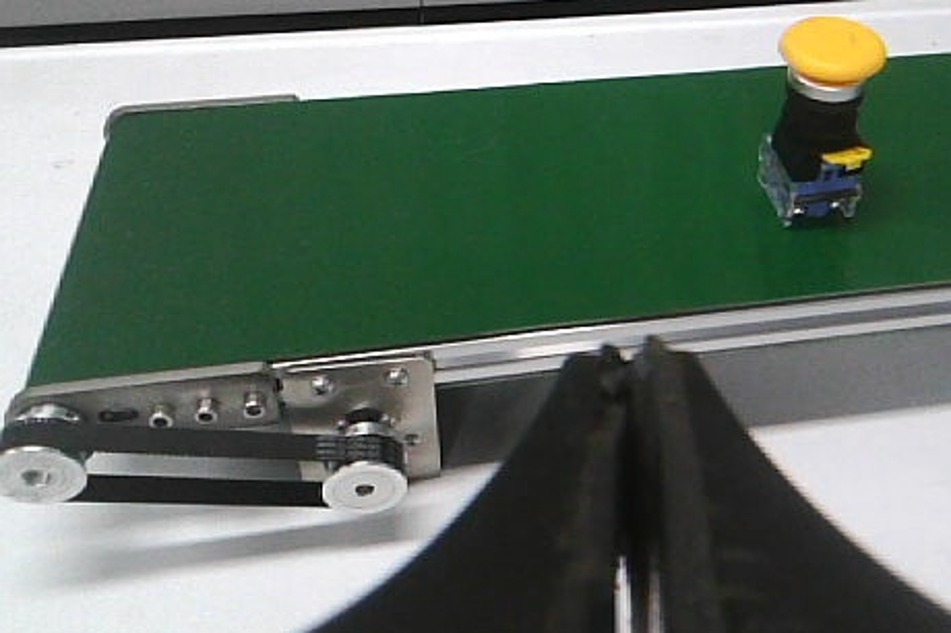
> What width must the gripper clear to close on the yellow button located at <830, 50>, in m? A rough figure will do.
0.04
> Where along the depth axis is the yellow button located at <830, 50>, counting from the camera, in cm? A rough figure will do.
35
